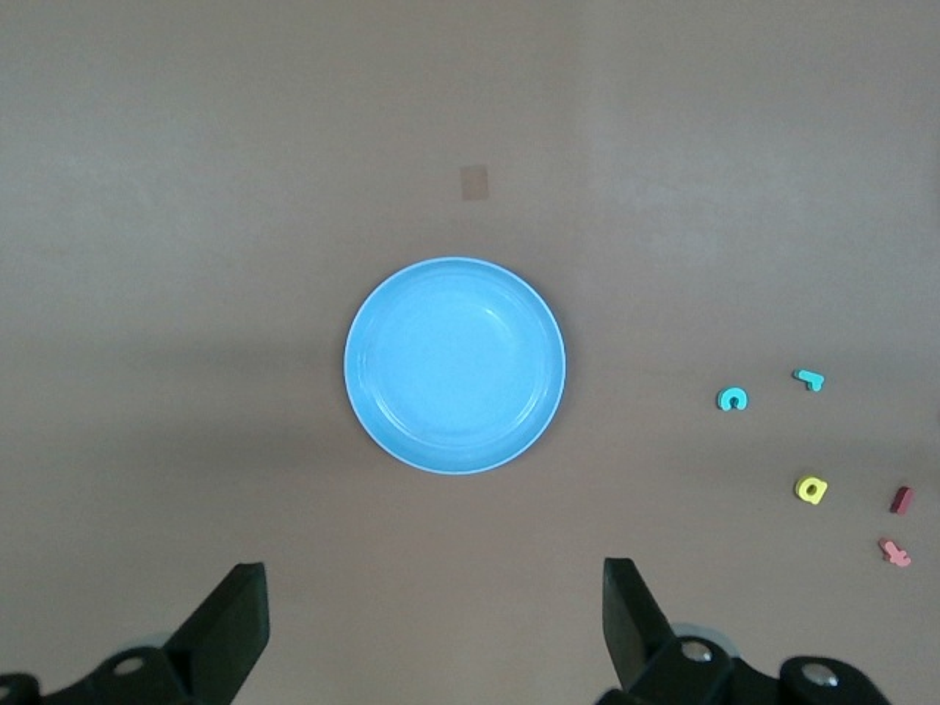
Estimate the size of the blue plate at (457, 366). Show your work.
Physical span ≈ 19.9 cm
Edges: (344, 366), (566, 366)
Span in the image = 566 − 344 = 222 px
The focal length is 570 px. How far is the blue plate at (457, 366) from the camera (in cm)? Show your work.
Distance from the camera = focal length × physical span / span in the image = 570 × 19.9 / 222 = 51.1 cm
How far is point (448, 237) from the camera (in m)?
0.516
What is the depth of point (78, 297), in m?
0.523
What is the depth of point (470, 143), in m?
0.503
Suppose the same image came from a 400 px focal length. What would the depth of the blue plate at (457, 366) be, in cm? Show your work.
Distance from the camera = focal length × physical span / span in the image = 400 × 19.9 / 222 = 35.9 cm
